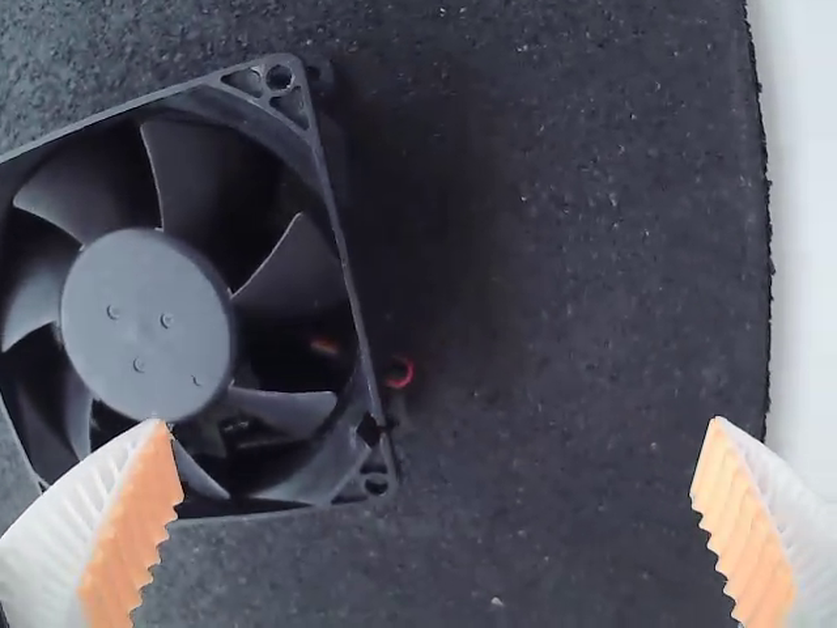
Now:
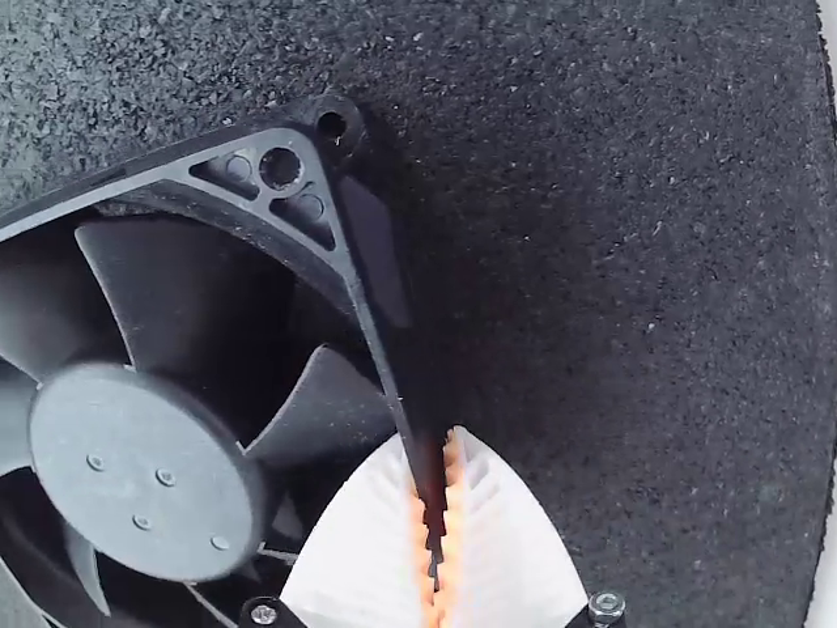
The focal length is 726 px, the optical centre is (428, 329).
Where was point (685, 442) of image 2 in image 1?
[643, 324]
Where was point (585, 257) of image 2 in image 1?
[565, 165]
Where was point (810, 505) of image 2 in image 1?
[751, 396]
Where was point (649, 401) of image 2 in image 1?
[613, 284]
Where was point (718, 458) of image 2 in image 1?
[670, 341]
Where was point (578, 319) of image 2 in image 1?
[560, 213]
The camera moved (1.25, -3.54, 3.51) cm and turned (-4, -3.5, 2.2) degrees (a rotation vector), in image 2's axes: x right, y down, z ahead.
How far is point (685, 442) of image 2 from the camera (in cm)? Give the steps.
In image 1: (643, 324)
Lens distortion: too large to triangulate
Depth by eye: about 12.4 cm
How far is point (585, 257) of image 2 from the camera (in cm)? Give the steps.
In image 1: (565, 165)
Lens distortion: small
Corrected for the turn = (565, 165) rotated by (4, 3.5, -2.2) degrees = (607, 102)
Shift in y = 102 - 257 = -155 px
Pixels from centre = 102 - 329 = -227 px
Depth = (focal length * move down - pixels from centre * move ahead) / shift = (726 * (-3.54) - (-227) * 3.51) / (-155) = (-2570.04 - (-796.77)) / (-155) = -1773.27 / (-155) = 11.4 cm
